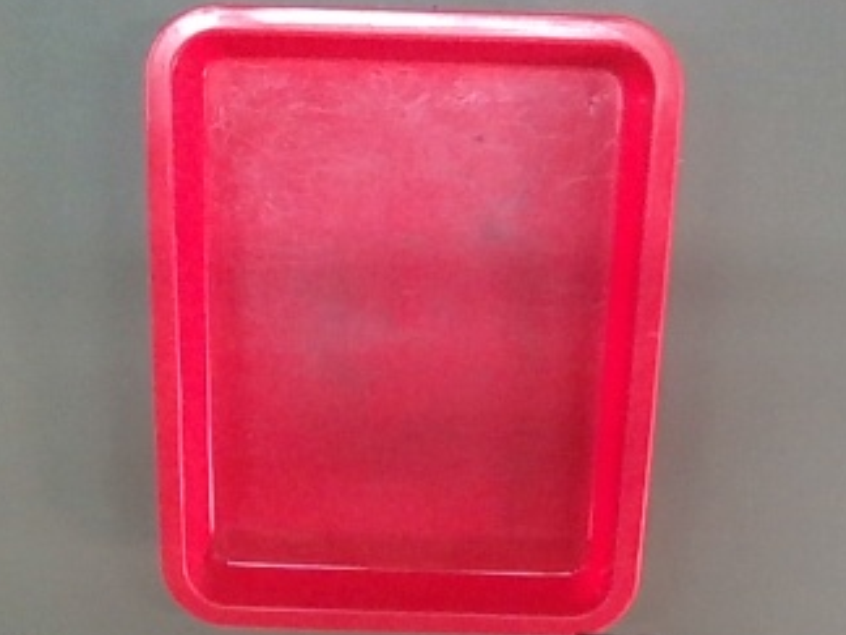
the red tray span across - 27 centimetres.
